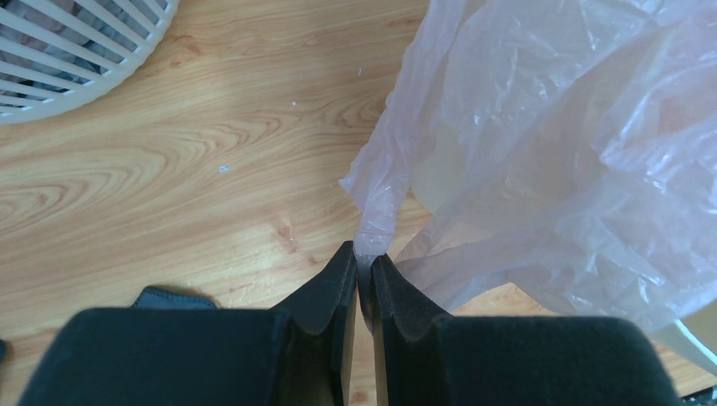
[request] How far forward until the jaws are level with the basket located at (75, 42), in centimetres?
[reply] About 11.2 cm along the axis.
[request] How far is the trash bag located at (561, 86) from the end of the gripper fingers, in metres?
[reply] My estimate: 0.202 m.
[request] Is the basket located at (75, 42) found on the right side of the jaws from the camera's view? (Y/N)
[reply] N
